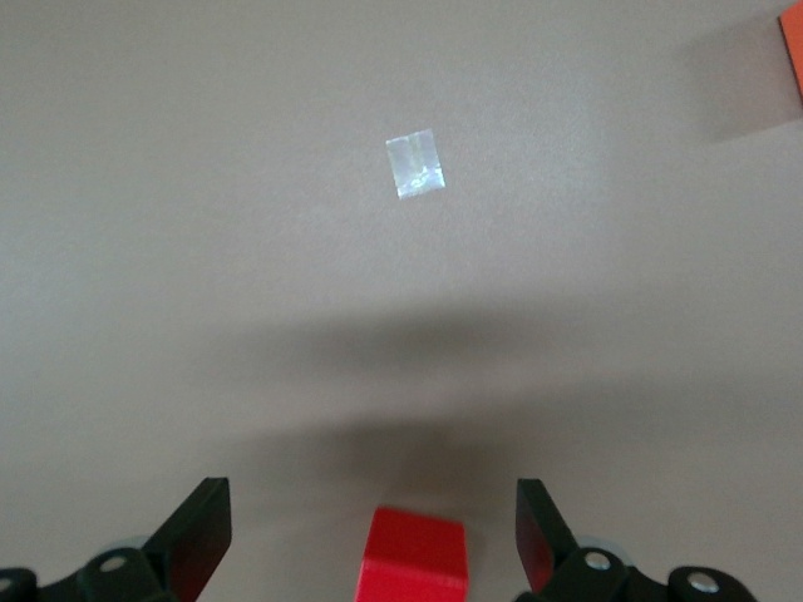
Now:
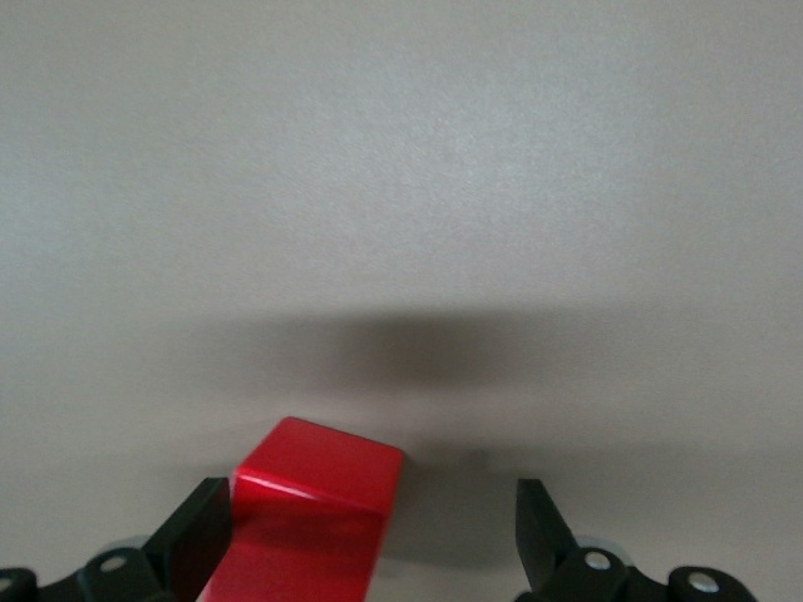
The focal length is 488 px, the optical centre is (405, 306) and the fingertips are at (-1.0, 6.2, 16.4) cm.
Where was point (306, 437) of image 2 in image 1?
[397, 524]
